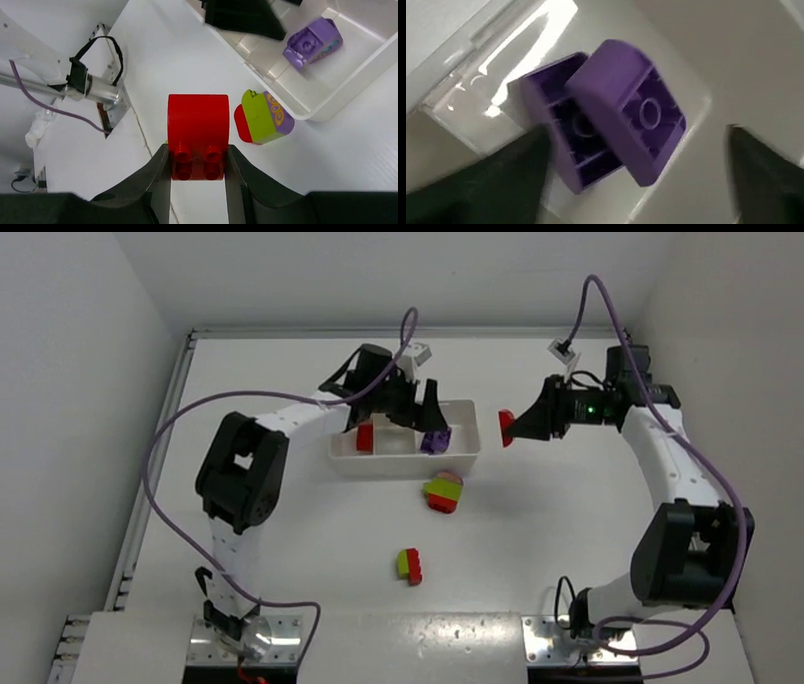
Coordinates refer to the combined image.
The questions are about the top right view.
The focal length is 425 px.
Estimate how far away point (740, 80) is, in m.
0.25
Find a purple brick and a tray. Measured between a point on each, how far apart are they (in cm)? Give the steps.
Purple brick: at (620, 109), depth ≈ 17.1 cm
Tray: at (782, 28), depth ≈ 20.2 cm
Gap across the image ≈ 8.3 cm
Depth gap = 20.2 − 17.1 = 3.1 cm
Straight-line distance = √(gap across the image² + depth gap²) = √(8.3² + 3.1²) = 8.9 cm
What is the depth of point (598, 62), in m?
0.18
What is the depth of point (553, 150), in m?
0.19
